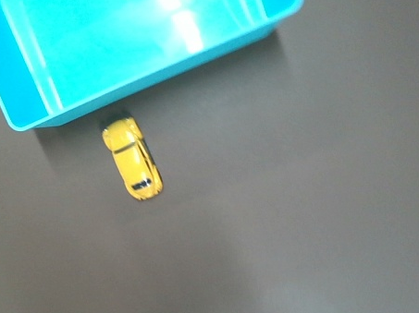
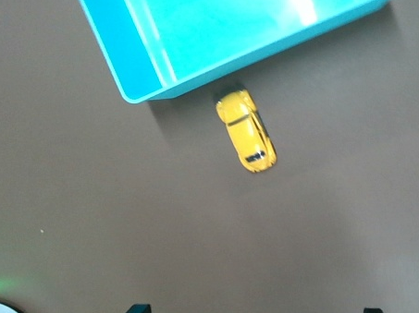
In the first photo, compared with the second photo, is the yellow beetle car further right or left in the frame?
left

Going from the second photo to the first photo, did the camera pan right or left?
right

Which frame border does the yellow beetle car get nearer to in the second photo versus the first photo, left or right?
right

